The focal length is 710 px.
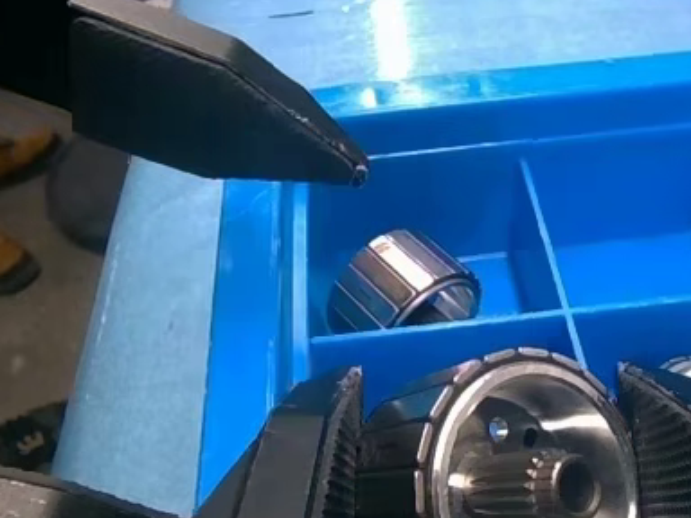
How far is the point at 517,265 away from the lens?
0.615ft

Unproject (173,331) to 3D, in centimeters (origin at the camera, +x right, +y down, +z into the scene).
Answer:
(-5.2, 2.3, 22.0)

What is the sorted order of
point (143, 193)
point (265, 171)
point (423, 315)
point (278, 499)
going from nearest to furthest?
point (278, 499) → point (265, 171) → point (423, 315) → point (143, 193)

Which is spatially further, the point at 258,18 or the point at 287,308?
the point at 258,18

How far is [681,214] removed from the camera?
196 millimetres

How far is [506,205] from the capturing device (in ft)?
0.62

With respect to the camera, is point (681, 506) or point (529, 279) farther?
point (529, 279)

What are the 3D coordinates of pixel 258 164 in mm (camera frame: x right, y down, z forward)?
(-15, -16, 126)

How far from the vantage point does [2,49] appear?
11.8cm

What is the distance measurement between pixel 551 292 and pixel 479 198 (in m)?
0.04

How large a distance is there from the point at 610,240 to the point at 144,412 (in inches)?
5.60

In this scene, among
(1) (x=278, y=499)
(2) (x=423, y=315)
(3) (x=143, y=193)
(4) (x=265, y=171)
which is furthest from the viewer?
(3) (x=143, y=193)

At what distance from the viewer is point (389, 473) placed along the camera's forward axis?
86 mm

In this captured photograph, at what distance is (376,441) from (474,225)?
0.363ft

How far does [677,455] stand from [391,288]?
92 mm

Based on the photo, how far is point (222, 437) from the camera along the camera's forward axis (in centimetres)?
12.6

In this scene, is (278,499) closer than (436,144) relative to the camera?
Yes

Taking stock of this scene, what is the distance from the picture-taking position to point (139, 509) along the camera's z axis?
89 mm

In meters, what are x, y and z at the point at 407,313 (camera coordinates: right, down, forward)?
(0.014, 0.013, 0.160)

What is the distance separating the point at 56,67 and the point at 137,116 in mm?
14

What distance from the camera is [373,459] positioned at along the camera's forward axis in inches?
3.59

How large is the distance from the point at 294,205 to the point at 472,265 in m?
0.06

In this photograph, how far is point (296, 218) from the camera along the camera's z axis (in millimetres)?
165
